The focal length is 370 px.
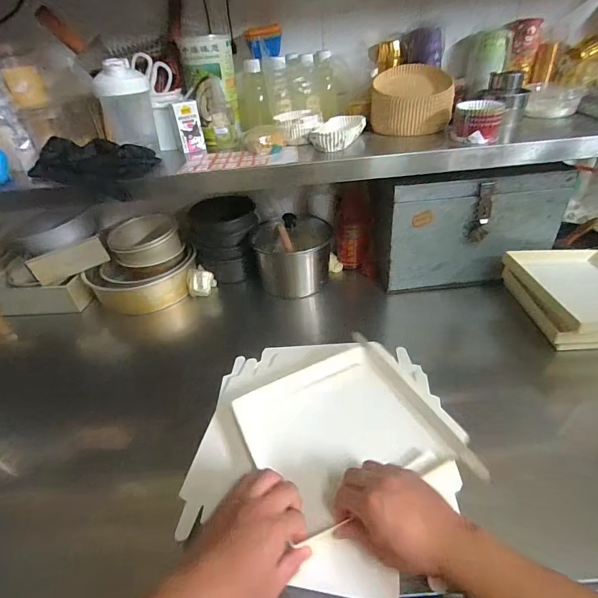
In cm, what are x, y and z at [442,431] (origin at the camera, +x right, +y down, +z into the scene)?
(19.9, 18.4, 51.7)

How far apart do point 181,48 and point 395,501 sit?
0.799 metres

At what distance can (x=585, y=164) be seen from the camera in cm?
91.4

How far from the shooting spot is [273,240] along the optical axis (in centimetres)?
92.3

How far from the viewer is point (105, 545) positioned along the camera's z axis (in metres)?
1.300

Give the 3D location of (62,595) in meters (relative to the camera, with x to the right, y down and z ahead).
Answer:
(-0.754, 0.945, 1.191)

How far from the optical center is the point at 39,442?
3.896ft

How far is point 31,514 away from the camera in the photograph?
118.4 cm

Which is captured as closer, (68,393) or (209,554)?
(209,554)

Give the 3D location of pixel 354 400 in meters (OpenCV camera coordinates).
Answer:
(0.084, 0.154, 0.567)

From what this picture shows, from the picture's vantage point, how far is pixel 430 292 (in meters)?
0.869

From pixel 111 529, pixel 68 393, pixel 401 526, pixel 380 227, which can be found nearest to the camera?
pixel 401 526

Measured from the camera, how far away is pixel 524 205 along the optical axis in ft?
2.383

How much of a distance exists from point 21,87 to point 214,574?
90.3cm

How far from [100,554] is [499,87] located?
1.773m

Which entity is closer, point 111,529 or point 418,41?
point 418,41

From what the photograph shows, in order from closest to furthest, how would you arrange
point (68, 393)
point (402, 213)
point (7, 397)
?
point (402, 213) < point (7, 397) < point (68, 393)

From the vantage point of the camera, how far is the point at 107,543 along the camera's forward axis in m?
1.305

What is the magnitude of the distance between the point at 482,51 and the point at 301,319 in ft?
2.237

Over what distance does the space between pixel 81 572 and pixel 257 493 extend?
128.3 centimetres

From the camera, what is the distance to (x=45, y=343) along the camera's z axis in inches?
41.47

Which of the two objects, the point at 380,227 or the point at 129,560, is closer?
the point at 380,227

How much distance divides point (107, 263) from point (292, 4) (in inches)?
27.41
